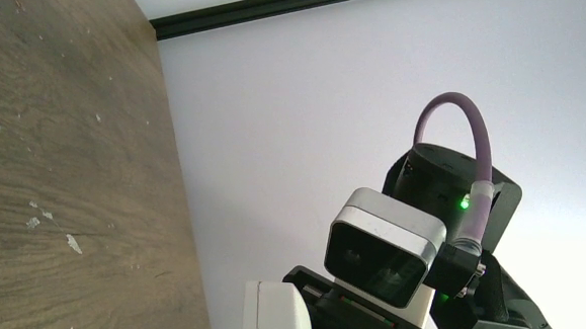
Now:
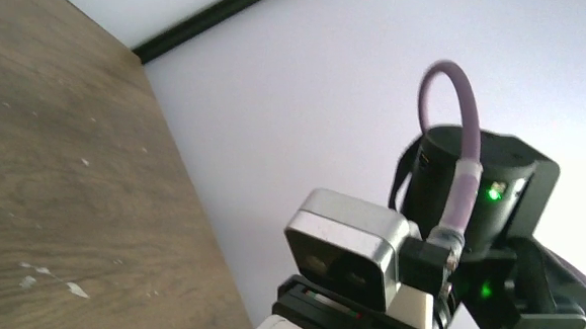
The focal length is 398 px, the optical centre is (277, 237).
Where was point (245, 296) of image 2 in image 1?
[207, 291]
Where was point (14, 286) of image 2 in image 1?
[21, 224]
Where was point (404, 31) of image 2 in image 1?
[411, 78]
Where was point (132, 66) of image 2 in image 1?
[148, 37]
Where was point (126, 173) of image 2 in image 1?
[129, 140]
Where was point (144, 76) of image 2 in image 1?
[157, 50]
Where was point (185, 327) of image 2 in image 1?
[157, 308]
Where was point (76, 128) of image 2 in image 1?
[95, 81]
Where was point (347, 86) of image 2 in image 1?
[350, 113]
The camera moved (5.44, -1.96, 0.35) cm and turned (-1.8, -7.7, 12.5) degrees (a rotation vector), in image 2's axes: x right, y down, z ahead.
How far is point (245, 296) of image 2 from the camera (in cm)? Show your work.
In image 1: (207, 291)
Lens distortion: small
Corrected for the turn = (207, 291) rotated by (1.8, 7.7, -12.5) degrees = (273, 286)
Disparity in x = 273 - 245 = 28 px
Pixels from centre = 273 - 277 = -4 px
Depth = (focal length * move right - pixels from centre * move ahead) / disparity = (398 * 5.44 - (-4) * 0.35) / 28 = (2165.12 - (-1.4)) / 28 = 2166.52 / 28 = 77.4 cm
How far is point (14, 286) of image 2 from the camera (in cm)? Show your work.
In image 1: (21, 224)
Lens distortion: small
Corrected for the turn = (21, 224) rotated by (1.8, 7.7, -12.5) degrees = (92, 259)
Disparity in x = 92 - 14 = 78 px
Pixels from centre = 92 - 277 = -185 px
Depth = (focal length * move right - pixels from centre * move ahead) / disparity = (398 * 5.44 - (-185) * 0.35) / 78 = (2165.12 - (-64.75)) / 78 = 2229.87 / 78 = 28.6 cm
